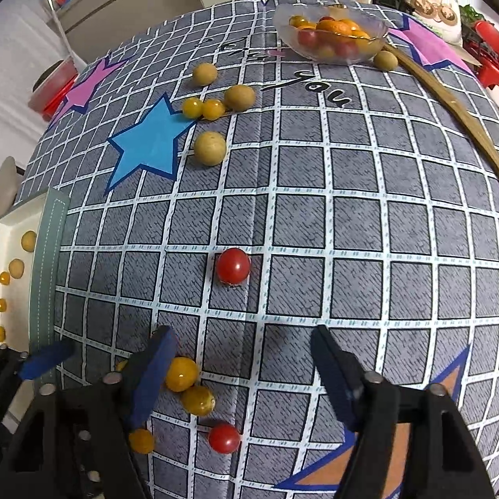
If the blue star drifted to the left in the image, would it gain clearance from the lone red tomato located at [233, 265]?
yes
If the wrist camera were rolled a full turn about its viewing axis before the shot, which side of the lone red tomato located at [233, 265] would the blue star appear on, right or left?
left
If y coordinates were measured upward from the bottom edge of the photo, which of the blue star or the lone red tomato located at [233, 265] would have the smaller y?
the lone red tomato
